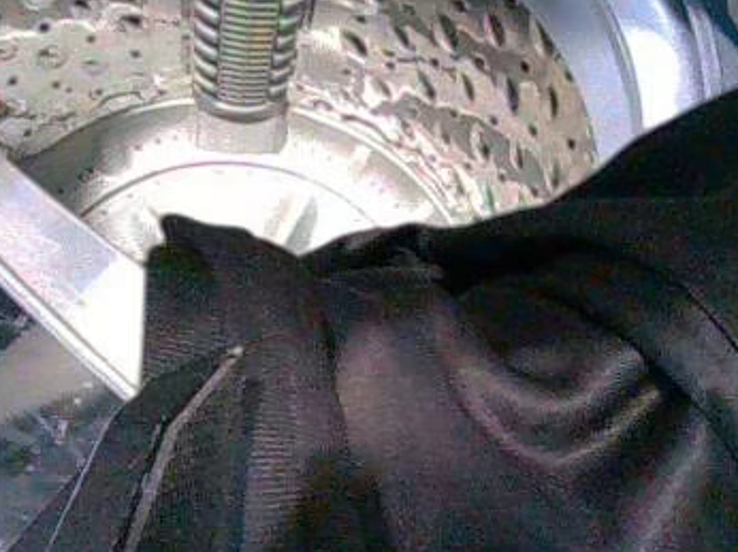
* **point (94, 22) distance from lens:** 522 mm
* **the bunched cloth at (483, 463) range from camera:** 128 mm
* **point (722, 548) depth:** 131 mm
